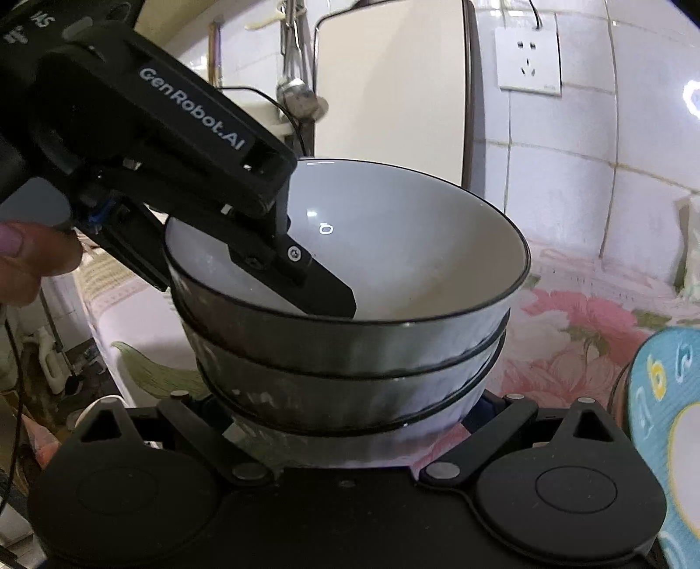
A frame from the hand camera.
Relative to the surface at 115,238, the surface at 582,331 is further back by 3 inches.
The camera is separated from the surface at 453,209 by 5 inches.
Comparing how far the surface at 330,310 and the surface at 559,349 are from the camera, the nearer is the surface at 330,310.
